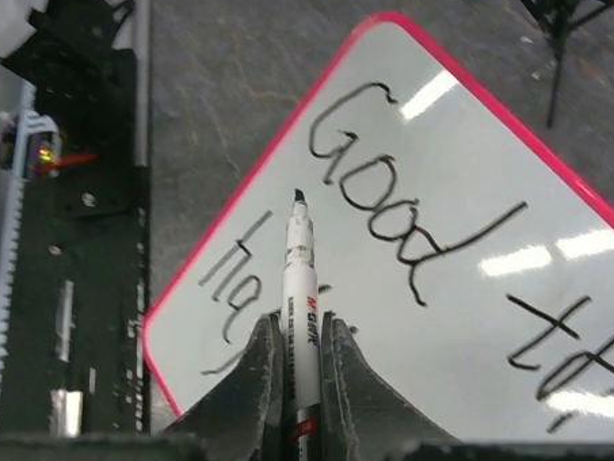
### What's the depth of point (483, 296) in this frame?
28.5 centimeters

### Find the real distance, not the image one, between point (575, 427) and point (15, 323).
42.6 centimeters

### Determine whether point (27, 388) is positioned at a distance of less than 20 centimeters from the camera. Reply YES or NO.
NO

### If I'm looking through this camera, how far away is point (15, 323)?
48.2 centimeters

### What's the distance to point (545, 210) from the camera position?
26.9 centimeters

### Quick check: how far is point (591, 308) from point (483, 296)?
5.0 centimeters

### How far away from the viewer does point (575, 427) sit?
25.5 centimeters

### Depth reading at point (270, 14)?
64.2 centimeters

